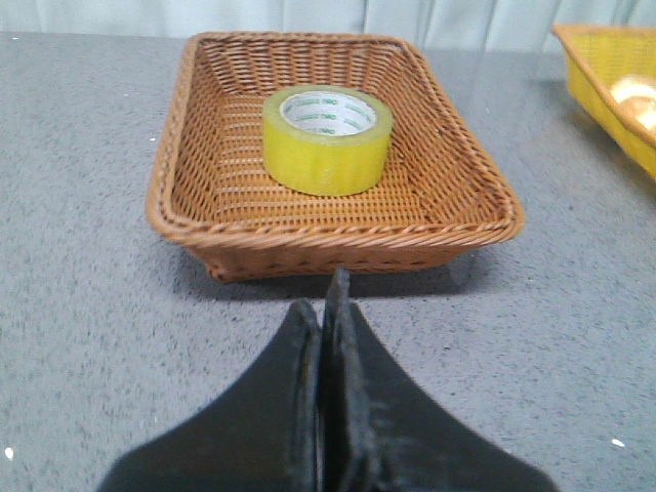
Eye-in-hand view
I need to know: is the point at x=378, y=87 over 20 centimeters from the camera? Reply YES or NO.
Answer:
YES
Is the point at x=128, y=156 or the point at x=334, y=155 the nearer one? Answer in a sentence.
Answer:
The point at x=128, y=156 and the point at x=334, y=155 differ in depth, and the closer of them is the point at x=334, y=155.
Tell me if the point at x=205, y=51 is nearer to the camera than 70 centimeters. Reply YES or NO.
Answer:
YES
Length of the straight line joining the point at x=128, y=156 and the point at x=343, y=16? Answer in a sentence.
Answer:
The distance separating the point at x=128, y=156 and the point at x=343, y=16 is roughly 38.9 centimeters.
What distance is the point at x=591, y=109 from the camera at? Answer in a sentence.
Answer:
Along the camera's viewing axis, the point at x=591, y=109 is 55.8 centimeters out.
